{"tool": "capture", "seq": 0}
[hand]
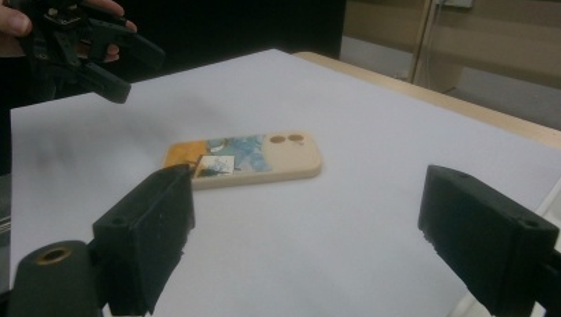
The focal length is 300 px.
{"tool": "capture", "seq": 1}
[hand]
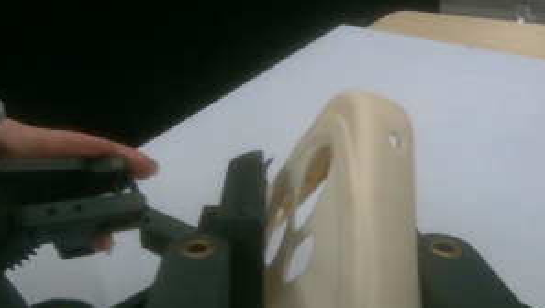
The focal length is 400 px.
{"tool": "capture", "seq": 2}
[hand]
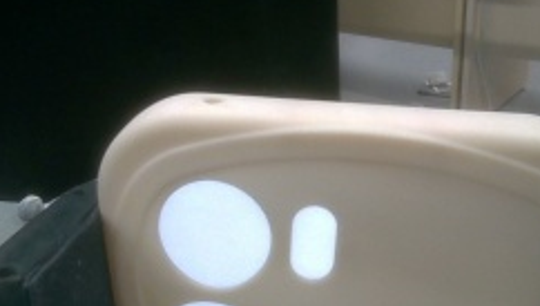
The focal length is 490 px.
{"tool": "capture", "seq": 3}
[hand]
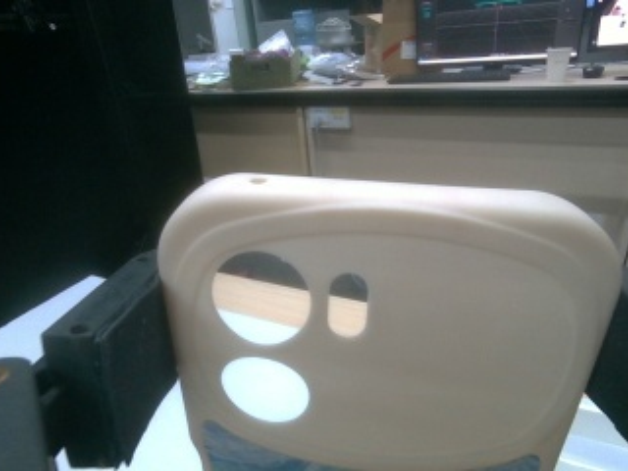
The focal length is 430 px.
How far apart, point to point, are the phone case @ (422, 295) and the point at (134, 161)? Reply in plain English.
I get 1.554 m.
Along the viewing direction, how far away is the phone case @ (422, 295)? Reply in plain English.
It's roughly 0.072 m from the lens.
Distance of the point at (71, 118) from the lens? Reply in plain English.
1.350 m, roughly.
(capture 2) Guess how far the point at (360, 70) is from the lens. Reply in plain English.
That's 2.570 m.
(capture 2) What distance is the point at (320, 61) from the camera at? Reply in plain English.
About 1.497 m from the camera.
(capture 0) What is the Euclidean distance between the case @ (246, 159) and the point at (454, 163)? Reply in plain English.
Roughly 0.225 m.
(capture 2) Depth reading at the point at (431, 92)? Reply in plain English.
Looks like 2.191 m.
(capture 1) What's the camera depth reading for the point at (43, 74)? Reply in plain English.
I'd say 0.707 m.
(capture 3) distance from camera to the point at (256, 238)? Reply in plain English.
0.074 m, roughly.
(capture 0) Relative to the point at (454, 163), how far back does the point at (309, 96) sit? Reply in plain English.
I'd say 0.153 m.
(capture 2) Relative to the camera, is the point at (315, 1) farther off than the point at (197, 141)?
yes
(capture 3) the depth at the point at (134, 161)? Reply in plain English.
Looks like 1.469 m.
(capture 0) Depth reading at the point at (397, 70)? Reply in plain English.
Roughly 2.347 m.
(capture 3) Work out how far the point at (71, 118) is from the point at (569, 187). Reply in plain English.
1.644 m or so.
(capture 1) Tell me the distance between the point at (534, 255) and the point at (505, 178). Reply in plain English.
Close to 0.062 m.
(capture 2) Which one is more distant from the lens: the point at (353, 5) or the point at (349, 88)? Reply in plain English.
I'd go with the point at (349, 88).
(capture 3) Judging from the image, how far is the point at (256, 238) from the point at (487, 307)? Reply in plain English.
Around 0.041 m, point to point.
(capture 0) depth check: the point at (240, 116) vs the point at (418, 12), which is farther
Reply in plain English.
The point at (418, 12) is more distant.
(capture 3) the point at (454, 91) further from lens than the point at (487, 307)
yes
